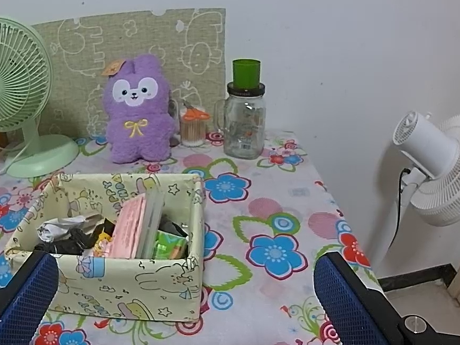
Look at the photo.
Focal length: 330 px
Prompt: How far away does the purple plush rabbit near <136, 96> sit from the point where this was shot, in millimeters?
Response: 615 millimeters

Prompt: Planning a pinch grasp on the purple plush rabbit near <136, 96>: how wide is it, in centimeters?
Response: 12.3 centimeters

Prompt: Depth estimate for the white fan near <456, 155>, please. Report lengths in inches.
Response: 21.3 inches

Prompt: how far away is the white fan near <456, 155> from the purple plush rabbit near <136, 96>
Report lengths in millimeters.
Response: 713 millimeters

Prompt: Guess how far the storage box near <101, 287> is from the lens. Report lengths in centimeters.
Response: 28.6 centimeters

